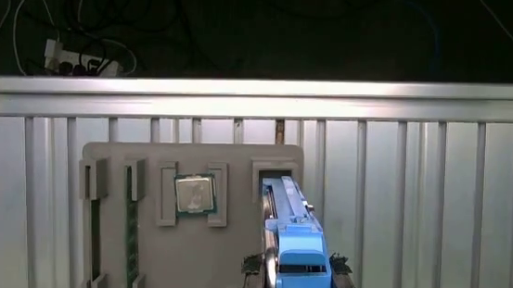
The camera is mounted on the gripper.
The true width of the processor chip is 3.5cm.
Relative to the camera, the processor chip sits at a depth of 33.3cm.
